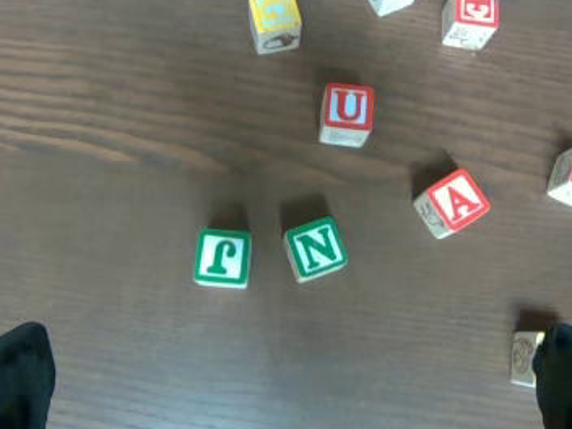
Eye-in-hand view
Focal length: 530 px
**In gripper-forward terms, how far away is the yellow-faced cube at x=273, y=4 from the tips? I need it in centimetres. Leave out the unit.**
29.2

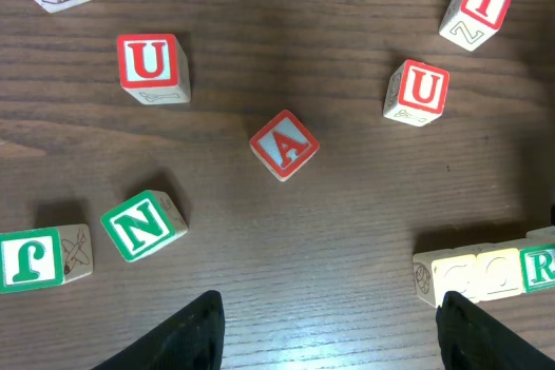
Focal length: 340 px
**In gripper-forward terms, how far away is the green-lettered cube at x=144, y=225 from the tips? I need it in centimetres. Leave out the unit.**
8.4

